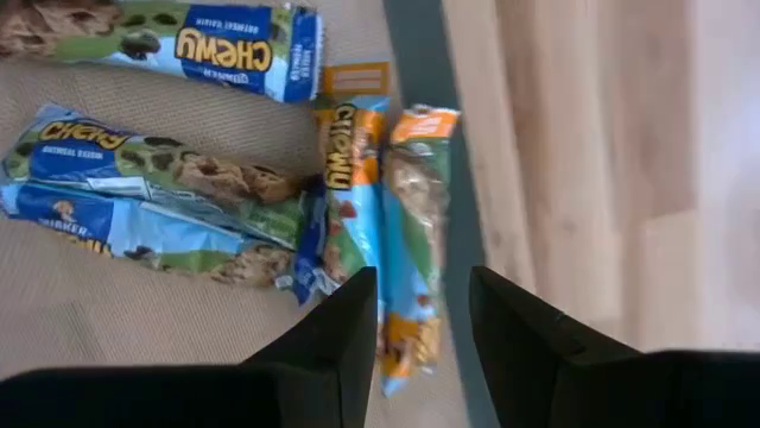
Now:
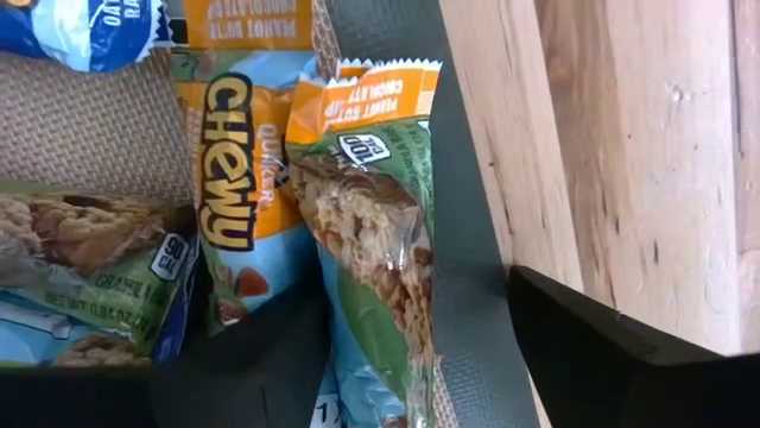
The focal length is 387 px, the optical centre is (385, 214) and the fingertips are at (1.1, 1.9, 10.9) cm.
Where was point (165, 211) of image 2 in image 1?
[299, 178]
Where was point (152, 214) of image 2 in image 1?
[294, 179]
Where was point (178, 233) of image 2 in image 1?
[307, 190]
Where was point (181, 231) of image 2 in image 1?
[308, 189]
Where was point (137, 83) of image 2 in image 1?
[287, 108]
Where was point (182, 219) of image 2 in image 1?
[309, 183]
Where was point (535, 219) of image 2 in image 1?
[500, 199]
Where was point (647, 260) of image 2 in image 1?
[565, 229]
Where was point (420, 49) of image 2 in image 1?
[446, 101]
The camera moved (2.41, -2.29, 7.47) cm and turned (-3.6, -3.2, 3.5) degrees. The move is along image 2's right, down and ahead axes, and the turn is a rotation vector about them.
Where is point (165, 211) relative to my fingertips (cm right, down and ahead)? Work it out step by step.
Same point in image 1: (299, 178)
Lens distortion: small
With the camera's turn undone = (299, 178) rotated by (3.6, 3.2, -3.5) degrees = (318, 158)
Parallax in x = 318 − 165 = 153 px
Pixels from centre = 318 − 385 = -67 px
Depth = (focal length × move right − pixels from centre × move ahead) ÷ parallax = (387 × 2.41 − (-67) × 7.47) ÷ 153 = (932.67 − (-500.49)) ÷ 153 = 1433.16 ÷ 153 = 9.4 cm
Right of the camera = (x − centre x) × depth ÷ focal length = (165 − 385) × 9.4 ÷ 387 = -5.3 cm
Down from the camera = (y − centre y) × depth ÷ focal length = (211 − 214) × 9.4 ÷ 387 = -0.1 cm
Offset = (right, down, depth) − fingertips = (-5.3, -0.1, 9.4) − (1.1, 1.9, 10.9) = (-6.4, -2.0, -1.5) cm
Would the fingertips close on that exact spot? no
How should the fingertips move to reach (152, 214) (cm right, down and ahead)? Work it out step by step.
Same point in image 1: (294, 179)
Lens distortion: small
With the camera's turn undone = (294, 179) rotated by (3.6, 3.2, -3.5) degrees = (313, 160)
Parallax in x = 313 − 152 = 161 px
Pixels from centre = 313 − 385 = -72 px
Depth = (focal length × move right − pixels from centre × move ahead) ÷ parallax = (387 × 2.41 − (-72) × 7.47) ÷ 161 = (932.67 − (-537.84)) ÷ 161 = 1470.51 ÷ 161 = 9.1 cm
Right of the camera = (x − centre x) × depth ÷ focal length = (152 − 385) × 9.1 ÷ 387 = -5.5 cm
Down from the camera = (y − centre y) × depth ÷ focal length = (214 − 214) × 9.1 ÷ 387 = 0.0 cm
Offset = (right, down, depth) − fingertips = (-5.5, 0.0, 9.1) − (1.1, 1.9, 10.9) = (-6.6, -1.9, -1.8) cm
Would the fingertips close on that exact spot? no
